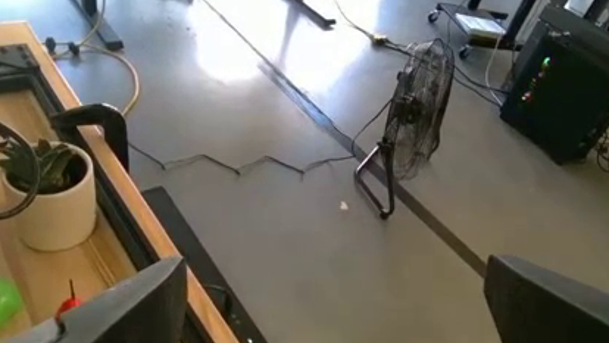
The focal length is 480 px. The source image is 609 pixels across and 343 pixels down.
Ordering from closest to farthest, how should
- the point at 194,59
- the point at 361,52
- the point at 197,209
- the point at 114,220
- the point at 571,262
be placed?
the point at 114,220 < the point at 197,209 < the point at 571,262 < the point at 194,59 < the point at 361,52

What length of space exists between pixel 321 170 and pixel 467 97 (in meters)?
1.277

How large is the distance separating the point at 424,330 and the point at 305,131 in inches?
40.96

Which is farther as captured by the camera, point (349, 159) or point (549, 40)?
point (549, 40)

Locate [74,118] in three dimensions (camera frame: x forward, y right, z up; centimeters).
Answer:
(54.4, -26.4, 6.1)

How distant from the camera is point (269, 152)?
2028 millimetres

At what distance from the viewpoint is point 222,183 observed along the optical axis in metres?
1.818

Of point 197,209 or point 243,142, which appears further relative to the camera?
point 243,142

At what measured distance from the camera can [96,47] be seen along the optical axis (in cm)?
232.0

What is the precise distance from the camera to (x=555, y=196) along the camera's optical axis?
2.272 metres

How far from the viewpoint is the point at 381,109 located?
2.497 m

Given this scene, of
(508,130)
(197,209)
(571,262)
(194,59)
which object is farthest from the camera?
(508,130)

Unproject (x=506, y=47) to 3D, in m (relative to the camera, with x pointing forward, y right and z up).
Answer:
(3.287, 1.379, 0.841)

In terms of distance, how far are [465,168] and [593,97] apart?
757mm

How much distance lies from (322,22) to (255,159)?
1.528 meters

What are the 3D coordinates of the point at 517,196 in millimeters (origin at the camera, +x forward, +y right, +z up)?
(2199, 979, -116)

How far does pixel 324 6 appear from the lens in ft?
10.970

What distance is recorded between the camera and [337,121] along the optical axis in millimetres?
2319

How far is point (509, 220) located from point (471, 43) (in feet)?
5.353

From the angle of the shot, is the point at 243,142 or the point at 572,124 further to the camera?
the point at 572,124

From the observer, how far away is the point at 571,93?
244.9cm

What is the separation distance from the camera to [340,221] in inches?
71.11

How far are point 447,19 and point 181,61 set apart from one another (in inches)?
82.34
